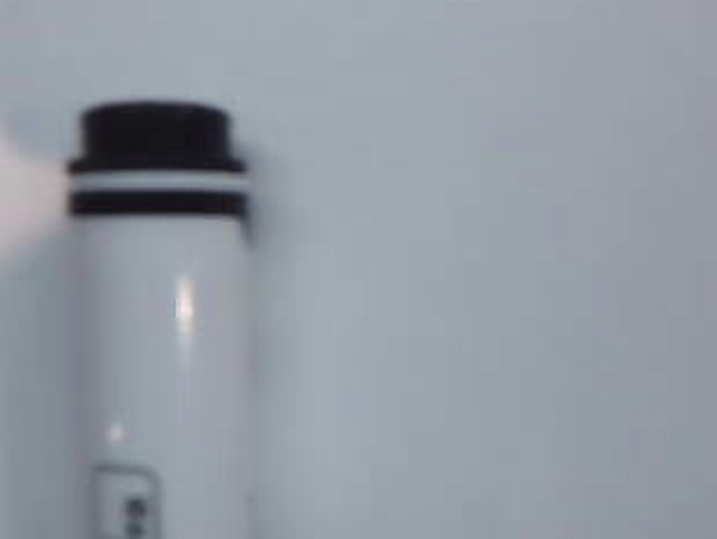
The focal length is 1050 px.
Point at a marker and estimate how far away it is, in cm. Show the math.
Location: (158, 204)
Edges: (93, 525), (248, 522)
Apparent size = sqrt((248 - 93)^2 + (525 - 522)^2) = 155 px
True size ≈ 1.3 cm
Depth = focal length * true size / apparent size = 1050 * 1.3 / 155 = 8.8 cm
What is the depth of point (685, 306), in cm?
9.3
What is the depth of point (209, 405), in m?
0.09
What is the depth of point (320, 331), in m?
0.10
